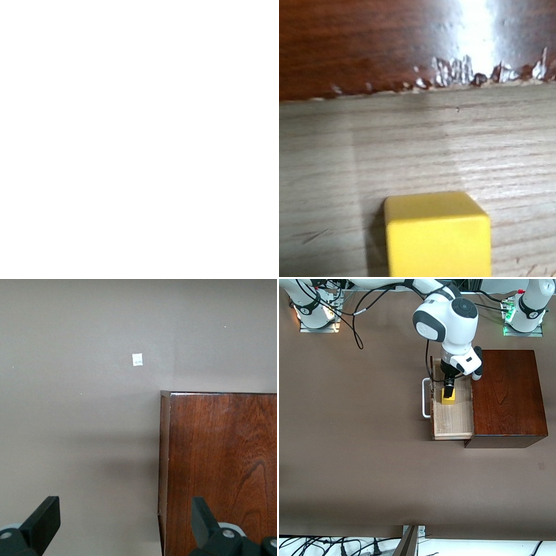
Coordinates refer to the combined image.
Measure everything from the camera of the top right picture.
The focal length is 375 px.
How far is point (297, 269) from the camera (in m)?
0.219
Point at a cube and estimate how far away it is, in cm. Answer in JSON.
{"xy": [438, 254], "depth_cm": 16.9}
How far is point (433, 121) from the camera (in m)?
0.214
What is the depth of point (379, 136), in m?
0.211
